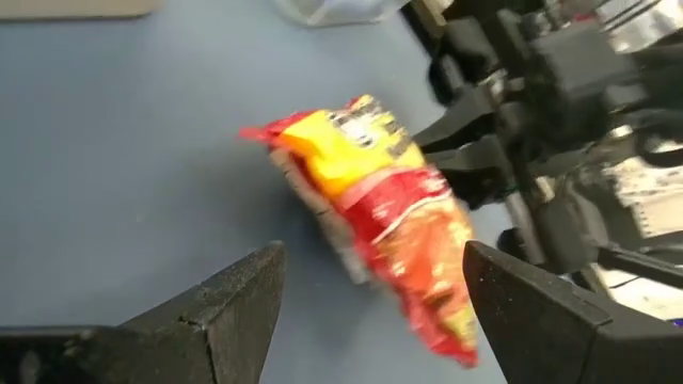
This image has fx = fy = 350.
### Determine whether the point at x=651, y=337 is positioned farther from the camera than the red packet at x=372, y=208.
no

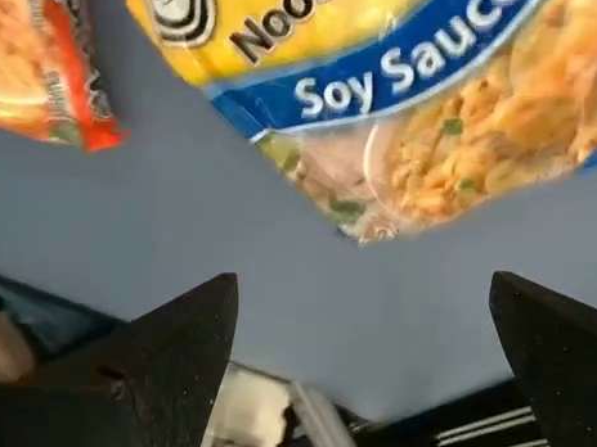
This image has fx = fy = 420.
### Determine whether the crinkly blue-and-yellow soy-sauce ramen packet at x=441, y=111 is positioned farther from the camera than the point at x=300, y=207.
no

